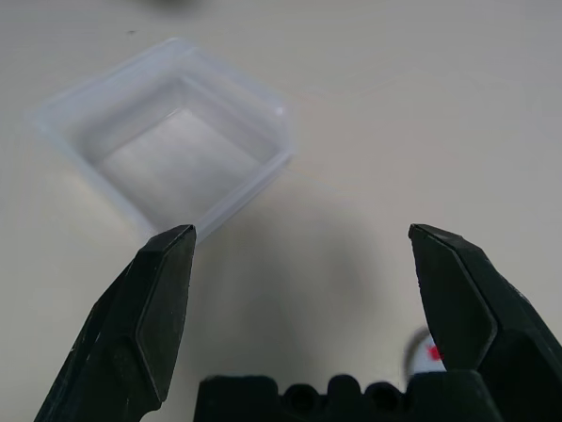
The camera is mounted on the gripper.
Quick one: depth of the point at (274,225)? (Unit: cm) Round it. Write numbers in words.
Nineteen centimetres
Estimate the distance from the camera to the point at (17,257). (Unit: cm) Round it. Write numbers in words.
Seventeen centimetres
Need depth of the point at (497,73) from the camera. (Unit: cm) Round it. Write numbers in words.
Twenty-seven centimetres
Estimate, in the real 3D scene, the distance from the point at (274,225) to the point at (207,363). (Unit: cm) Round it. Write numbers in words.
Seven centimetres
